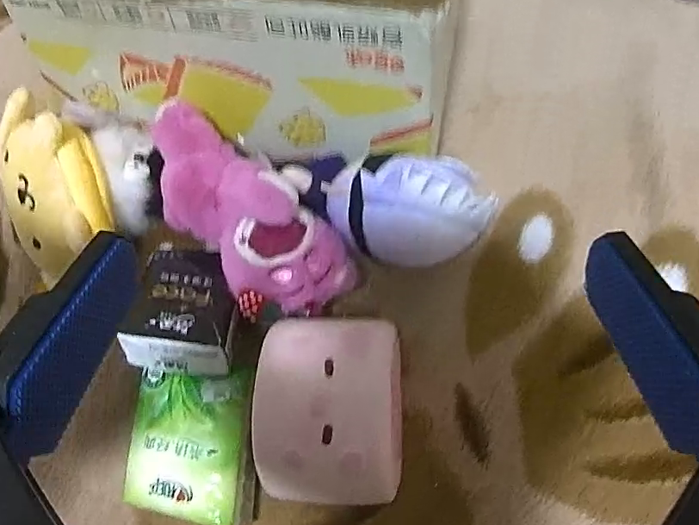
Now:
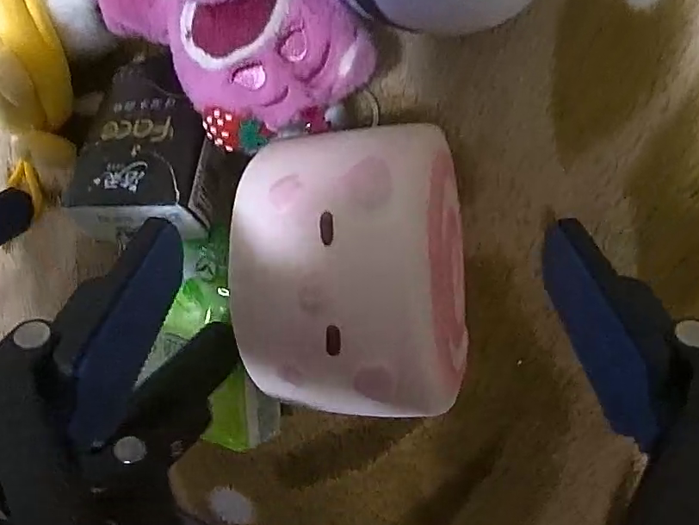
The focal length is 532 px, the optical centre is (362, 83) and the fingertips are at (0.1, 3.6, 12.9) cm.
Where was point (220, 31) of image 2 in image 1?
[270, 243]
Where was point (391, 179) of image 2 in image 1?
[369, 345]
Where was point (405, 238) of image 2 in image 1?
[377, 378]
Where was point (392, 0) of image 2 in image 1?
[379, 243]
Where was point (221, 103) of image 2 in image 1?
[258, 288]
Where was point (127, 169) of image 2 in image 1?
[178, 318]
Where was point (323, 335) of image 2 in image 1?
[321, 431]
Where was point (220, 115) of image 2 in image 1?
[254, 295]
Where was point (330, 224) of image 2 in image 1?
[331, 366]
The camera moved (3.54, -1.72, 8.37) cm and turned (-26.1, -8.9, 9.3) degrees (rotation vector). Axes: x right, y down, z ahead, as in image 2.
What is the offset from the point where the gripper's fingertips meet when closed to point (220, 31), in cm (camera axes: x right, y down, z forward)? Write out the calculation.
Same point in image 1: (270, 243)
Lens distortion: small
Without the rotation = (270, 243) rotated by (26.1, 8.9, -9.3) degrees = (363, 1)
Shift in x = 363 - 220 = 143 px
Pixels from centre = 363 - 362 = 1 px
Depth = (focal length * move right - pixels from centre * move ahead) / shift = (532 * 3.54 - 1 * 8.37) / 143 = (1883.28 - 8.37) / 143 = 1874.91 / 143 = 13.1 cm
Right of the camera = (x - centre x) * depth / focal length = (220 - 362) * 13.1 / 532 = -3.5 cm
Down from the camera = (y - centre y) * depth / focal length = (31 - 83) * 13.1 / 532 = -1.3 cm
From the fingertips = (right, down, depth) - fingertips = (-3.5, -1.3, 13.1) - (0.1, 3.6, 12.9) = (-3.6, -4.9, 0.2) cm
Is that point where the fingertips would close? no
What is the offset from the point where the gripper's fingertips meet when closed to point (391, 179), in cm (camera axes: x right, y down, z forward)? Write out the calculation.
Same point in image 1: (369, 345)
Lens distortion: too large to triangulate
Depth by eye ≈ 11.9 cm
Right of the camera = (x - centre x) * depth / focal length = (391 - 362) * 11.9 / 532 = 0.6 cm
Down from the camera = (y - centre y) * depth / focal length = (179 - 83) * 11.9 / 532 = 2.1 cm
From the fingertips = (right, down, depth) - fingertips = (0.6, 2.1, 11.9) - (0.1, 3.6, 12.9) = (0.5, -1.5, -1.0) cm
Is that point where the fingertips would close? maybe
